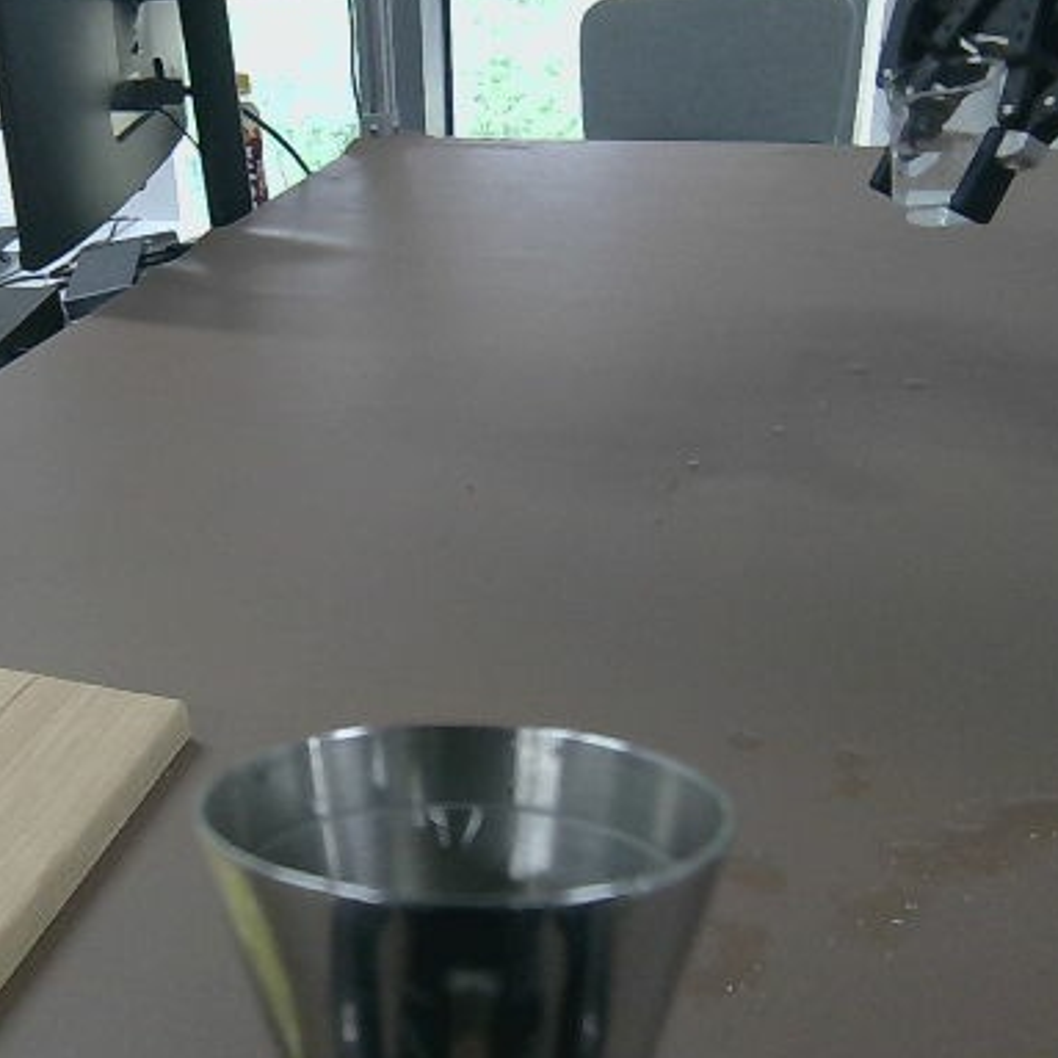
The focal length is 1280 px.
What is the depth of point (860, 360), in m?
0.757
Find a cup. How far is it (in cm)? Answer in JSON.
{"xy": [462, 959], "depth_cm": 9.5}
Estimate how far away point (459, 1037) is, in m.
0.099
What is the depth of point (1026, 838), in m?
0.406
